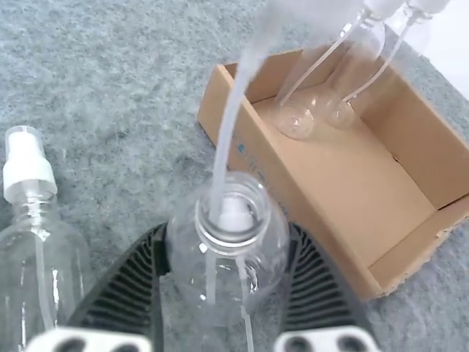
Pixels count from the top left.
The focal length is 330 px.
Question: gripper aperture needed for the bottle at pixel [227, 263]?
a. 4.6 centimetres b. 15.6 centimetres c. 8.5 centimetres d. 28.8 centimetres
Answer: a

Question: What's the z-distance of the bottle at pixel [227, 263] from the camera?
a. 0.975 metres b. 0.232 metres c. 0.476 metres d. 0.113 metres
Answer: d

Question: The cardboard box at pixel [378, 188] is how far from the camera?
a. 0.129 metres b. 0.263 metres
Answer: b

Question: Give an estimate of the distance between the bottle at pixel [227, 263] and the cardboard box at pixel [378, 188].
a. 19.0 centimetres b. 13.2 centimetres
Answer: a

